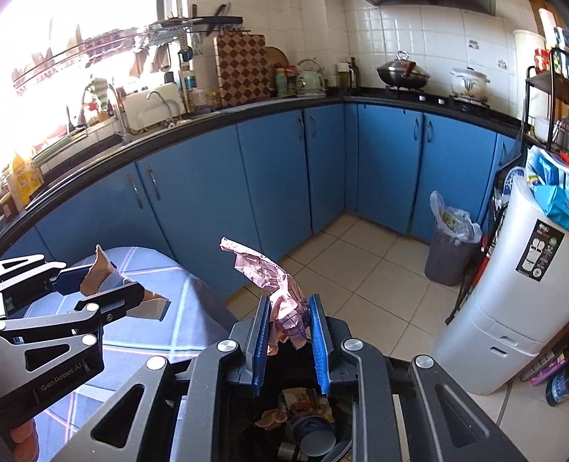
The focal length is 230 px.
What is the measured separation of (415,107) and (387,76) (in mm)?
357

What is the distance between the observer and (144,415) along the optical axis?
0.038 m

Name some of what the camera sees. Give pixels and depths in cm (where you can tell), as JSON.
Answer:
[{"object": "carton", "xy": [99, 272], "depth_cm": 13.1}, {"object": "open bin", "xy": [300, 436], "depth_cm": 30.5}, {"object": "blue bottle", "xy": [566, 375]}, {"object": "grey bagged bin", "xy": [450, 241], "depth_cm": 81.7}, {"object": "crumpled pink wrapper", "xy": [274, 284], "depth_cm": 13.1}, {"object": "white appliance", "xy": [518, 298]}]

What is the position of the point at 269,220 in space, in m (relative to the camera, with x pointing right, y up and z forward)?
(-0.068, 0.049, 1.052)

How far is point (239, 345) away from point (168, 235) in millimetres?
744

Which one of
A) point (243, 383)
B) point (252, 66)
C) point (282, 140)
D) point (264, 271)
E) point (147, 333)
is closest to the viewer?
point (243, 383)

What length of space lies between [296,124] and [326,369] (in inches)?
40.57

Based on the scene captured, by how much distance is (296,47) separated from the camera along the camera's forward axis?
51.39 inches

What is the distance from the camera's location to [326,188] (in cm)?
128.7

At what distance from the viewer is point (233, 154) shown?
31.52 inches

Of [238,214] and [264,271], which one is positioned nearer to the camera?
[264,271]

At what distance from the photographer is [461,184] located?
0.876 meters

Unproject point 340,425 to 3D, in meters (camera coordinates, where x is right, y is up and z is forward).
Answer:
(0.114, -0.397, 0.347)

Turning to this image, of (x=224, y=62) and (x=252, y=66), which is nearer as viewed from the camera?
(x=224, y=62)

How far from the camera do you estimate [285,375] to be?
15.46 inches

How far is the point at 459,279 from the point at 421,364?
119.5 cm

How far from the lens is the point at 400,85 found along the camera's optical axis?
3.400 ft

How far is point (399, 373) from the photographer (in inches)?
2.43
